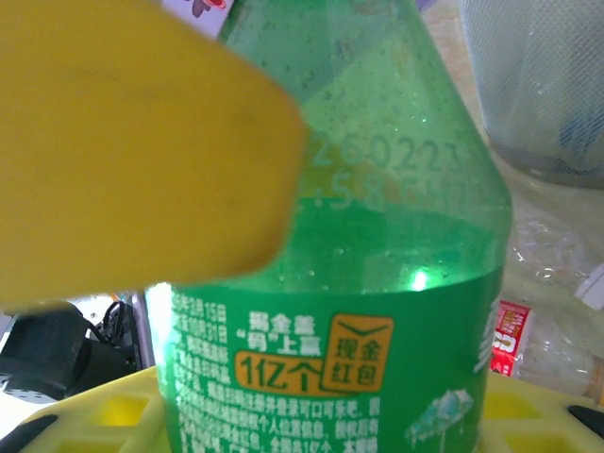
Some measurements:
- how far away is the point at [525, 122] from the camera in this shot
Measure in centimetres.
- 30.2 cm
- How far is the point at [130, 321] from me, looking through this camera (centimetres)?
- 48.0 cm
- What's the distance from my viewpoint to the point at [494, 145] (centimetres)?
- 38.2 cm
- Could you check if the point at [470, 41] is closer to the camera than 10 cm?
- no
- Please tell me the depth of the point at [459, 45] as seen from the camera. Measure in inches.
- 19.9 in
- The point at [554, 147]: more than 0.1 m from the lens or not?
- yes
